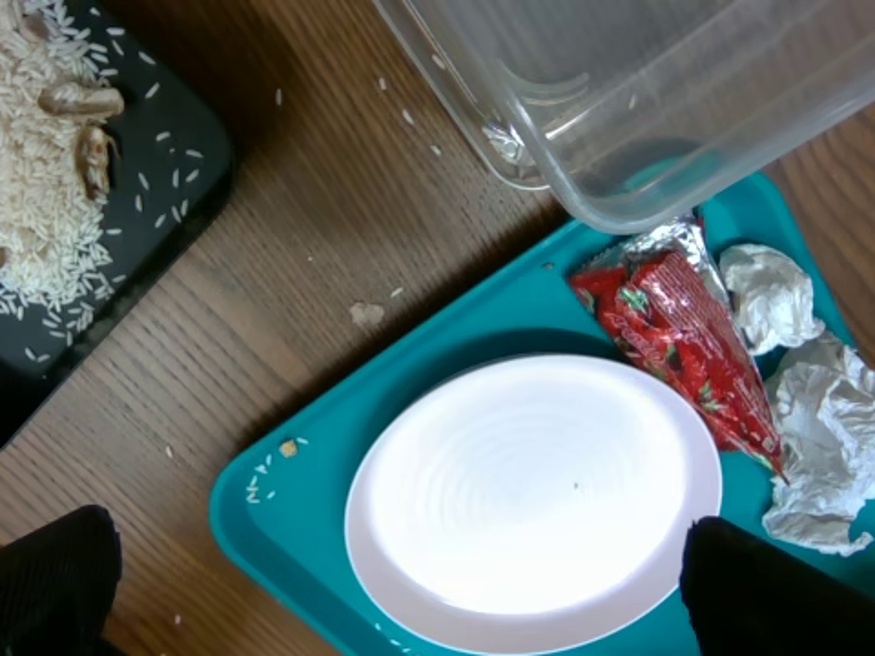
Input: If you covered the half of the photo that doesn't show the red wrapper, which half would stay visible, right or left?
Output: right
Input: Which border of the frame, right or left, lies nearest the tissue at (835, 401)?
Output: right
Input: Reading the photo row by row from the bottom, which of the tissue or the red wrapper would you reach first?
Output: the tissue
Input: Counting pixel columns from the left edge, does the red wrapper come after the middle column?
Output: yes
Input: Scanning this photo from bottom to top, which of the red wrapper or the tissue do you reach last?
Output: the red wrapper
